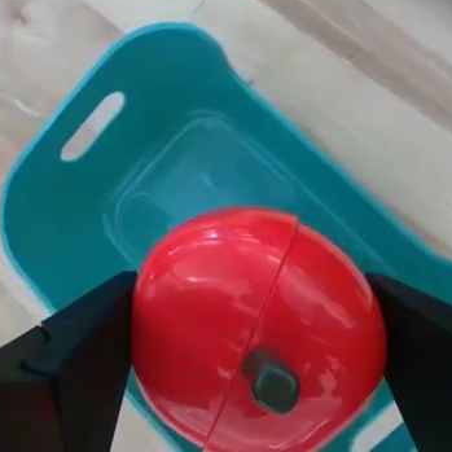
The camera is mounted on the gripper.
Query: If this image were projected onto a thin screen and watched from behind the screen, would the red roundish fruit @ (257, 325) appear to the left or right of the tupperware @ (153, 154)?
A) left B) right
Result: A
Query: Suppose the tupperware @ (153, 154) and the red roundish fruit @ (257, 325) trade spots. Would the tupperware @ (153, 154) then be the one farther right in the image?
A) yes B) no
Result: A
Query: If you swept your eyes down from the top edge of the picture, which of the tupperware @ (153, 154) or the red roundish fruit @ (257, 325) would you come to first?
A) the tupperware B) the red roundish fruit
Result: A
